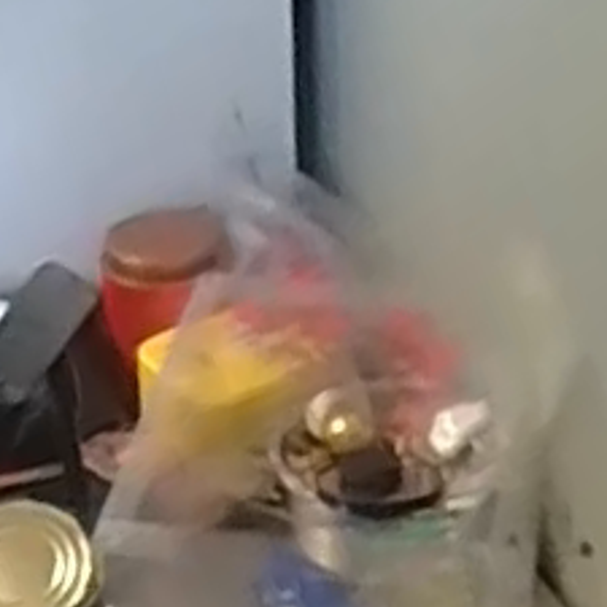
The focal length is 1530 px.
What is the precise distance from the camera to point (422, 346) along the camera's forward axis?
115.7cm

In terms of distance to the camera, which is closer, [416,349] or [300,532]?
[300,532]

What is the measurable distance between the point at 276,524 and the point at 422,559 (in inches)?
4.02

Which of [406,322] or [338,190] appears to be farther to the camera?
[338,190]

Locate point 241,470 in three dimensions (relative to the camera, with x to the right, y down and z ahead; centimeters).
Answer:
(-4.4, 11.8, 107.4)

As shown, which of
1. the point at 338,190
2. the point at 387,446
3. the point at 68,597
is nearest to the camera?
the point at 68,597

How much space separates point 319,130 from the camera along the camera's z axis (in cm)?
131.2

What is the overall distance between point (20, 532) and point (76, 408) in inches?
9.55

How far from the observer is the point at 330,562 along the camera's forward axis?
988 mm

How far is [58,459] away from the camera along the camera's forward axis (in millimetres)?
1168

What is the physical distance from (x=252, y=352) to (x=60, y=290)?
0.530 feet

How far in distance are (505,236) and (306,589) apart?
28.4 cm

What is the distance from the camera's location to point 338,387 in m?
1.142

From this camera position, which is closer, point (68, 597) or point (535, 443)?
point (68, 597)

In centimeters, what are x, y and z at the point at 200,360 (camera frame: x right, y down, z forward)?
(-7.4, 4.1, 111.0)

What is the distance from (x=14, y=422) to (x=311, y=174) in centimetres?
34.8

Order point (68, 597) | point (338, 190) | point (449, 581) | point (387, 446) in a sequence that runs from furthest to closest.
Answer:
1. point (338, 190)
2. point (387, 446)
3. point (449, 581)
4. point (68, 597)

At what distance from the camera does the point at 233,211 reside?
4.137 ft

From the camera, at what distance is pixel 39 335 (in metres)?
1.037

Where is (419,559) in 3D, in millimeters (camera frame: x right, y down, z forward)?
(75, 166, 985)

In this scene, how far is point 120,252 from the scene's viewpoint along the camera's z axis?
4.002 feet

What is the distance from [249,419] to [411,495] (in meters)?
0.147

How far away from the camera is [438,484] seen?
1.043 meters
